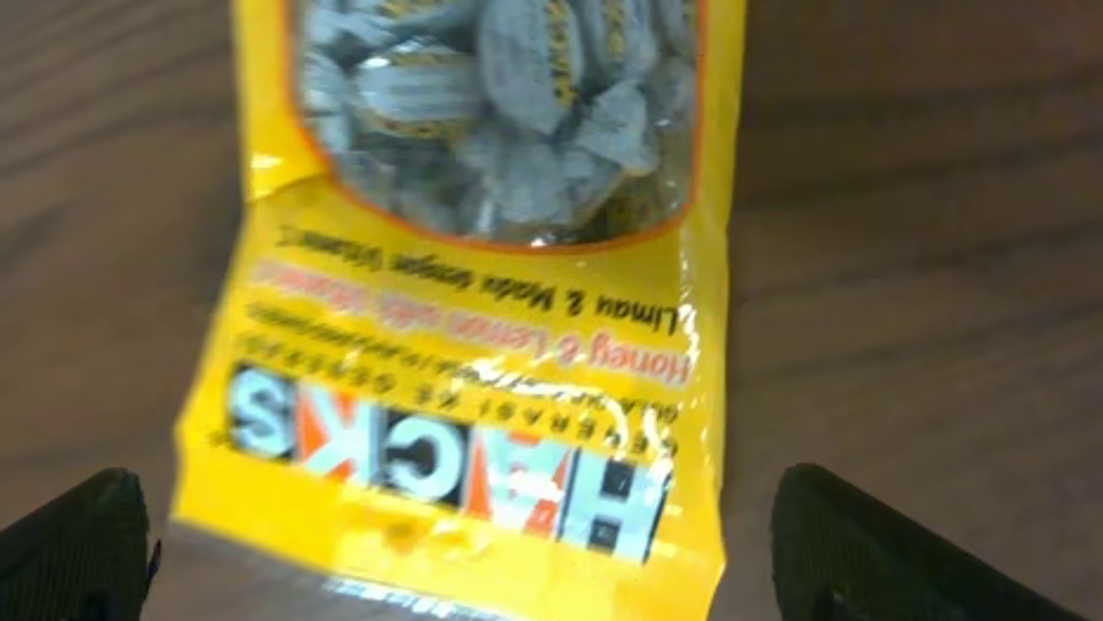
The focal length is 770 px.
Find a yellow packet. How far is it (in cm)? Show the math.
Position in the image: (452, 423)
Edges: (248, 213), (726, 243)
Span in pixels = √((726 - 248)² + (243 - 213)²) = 479 px
Actual span ≈ 9.6 cm
Depth = focal length × actual span / span in pixels = 770 × 9.6 / 479 = 15.4 cm
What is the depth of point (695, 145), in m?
0.14
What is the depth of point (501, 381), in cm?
14.4
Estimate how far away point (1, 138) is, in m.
0.20
